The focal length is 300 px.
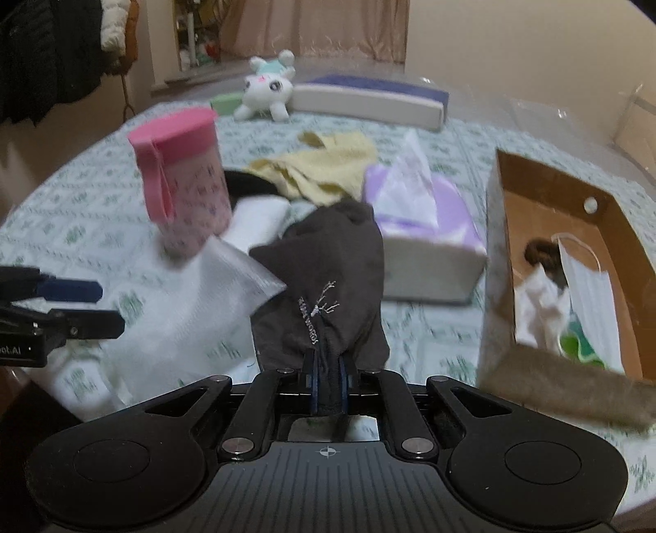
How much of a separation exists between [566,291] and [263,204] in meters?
0.309

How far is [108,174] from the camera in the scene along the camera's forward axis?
457 mm

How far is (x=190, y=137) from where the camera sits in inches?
8.76

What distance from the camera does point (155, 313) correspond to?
24.2 centimetres

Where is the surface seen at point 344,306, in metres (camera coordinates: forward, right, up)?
(0.146, 0.008, -0.011)

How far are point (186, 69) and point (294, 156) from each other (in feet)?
6.182

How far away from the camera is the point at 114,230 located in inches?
13.11

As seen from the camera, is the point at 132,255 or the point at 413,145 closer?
the point at 413,145

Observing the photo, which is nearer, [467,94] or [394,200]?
[394,200]

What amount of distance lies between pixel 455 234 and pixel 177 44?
2227 millimetres

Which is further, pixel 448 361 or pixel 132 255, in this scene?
pixel 132 255

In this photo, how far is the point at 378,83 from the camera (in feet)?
2.168

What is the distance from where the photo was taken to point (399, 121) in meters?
0.562

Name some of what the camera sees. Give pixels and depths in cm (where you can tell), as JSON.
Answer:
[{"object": "pouch", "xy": [193, 304]}, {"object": "dark grey cloth bag", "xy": [324, 283], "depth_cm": 15.5}, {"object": "green-patterned tablecloth", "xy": [74, 230], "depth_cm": 33.8}, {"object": "face mask", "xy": [586, 295], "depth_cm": 23.4}, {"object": "pink-lidded cup", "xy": [183, 185], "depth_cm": 24.6}]

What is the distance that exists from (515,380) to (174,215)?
0.313 meters

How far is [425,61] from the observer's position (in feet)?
3.546

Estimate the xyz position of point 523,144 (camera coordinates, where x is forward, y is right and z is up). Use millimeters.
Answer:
(559, 462, 329)

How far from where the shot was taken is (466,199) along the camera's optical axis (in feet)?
1.221
